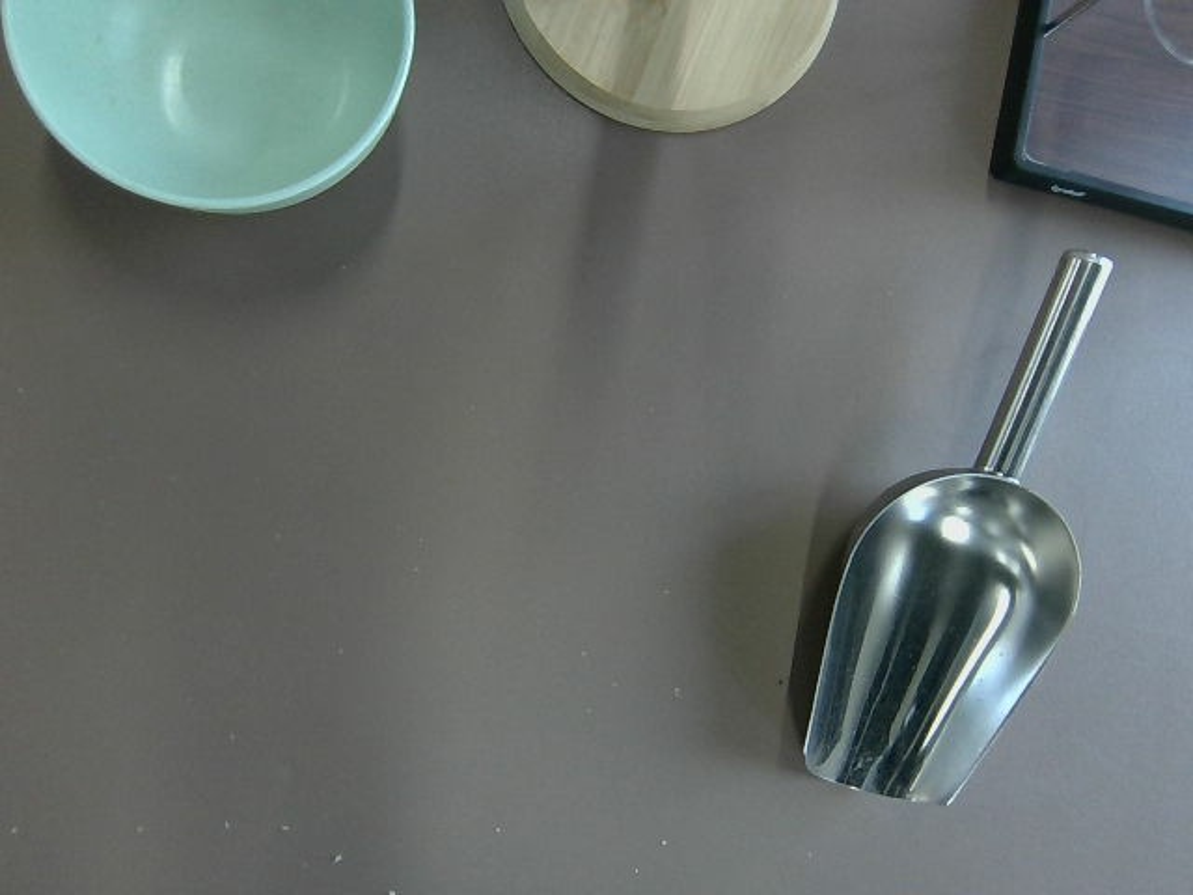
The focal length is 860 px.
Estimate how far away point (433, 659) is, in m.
0.355
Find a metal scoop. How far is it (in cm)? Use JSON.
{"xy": [955, 606], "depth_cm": 35.9}
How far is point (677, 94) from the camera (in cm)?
36.2
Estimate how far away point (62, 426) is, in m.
0.337
